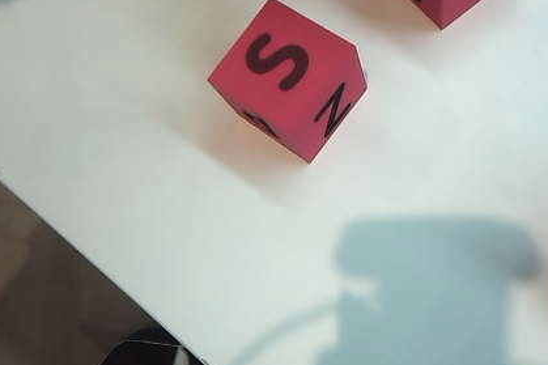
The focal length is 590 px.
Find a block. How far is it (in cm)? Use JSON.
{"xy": [289, 76], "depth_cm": 27.0}
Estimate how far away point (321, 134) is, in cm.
29.4
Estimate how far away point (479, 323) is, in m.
0.266
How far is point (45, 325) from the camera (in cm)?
117.6
